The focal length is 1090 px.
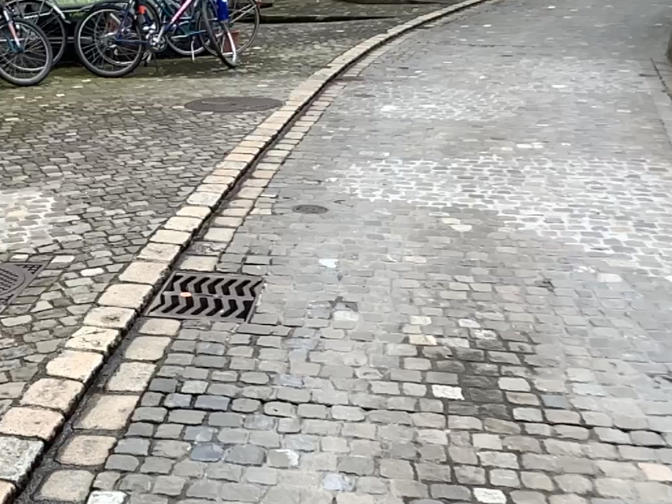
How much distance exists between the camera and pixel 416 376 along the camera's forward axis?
3.46 metres

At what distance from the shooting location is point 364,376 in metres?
3.43

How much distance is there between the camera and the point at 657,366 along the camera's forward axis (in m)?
3.66

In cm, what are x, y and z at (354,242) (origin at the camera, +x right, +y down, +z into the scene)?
(8, -4, 471)

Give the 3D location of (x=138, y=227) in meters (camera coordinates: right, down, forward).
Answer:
(-0.86, -0.11, 4.71)

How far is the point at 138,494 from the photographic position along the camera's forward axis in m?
2.66

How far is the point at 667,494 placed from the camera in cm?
286

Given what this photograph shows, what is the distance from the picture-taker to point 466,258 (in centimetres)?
461

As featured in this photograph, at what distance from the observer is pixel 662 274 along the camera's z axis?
4562 mm

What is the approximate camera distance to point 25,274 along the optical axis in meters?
4.09

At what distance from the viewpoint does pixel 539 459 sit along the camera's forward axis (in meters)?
3.00

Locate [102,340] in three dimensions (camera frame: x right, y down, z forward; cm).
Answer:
(-75, 29, 348)
